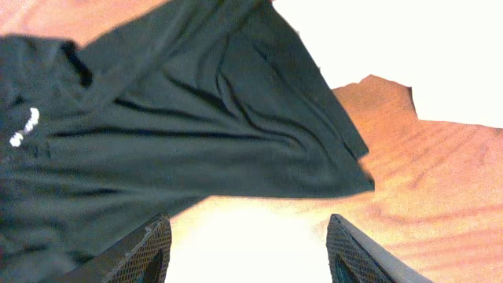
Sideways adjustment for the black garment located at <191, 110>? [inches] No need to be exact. 3 to the left
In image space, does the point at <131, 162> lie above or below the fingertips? above
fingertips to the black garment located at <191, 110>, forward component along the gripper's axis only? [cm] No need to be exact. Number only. 26
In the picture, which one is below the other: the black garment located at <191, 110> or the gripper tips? the gripper tips
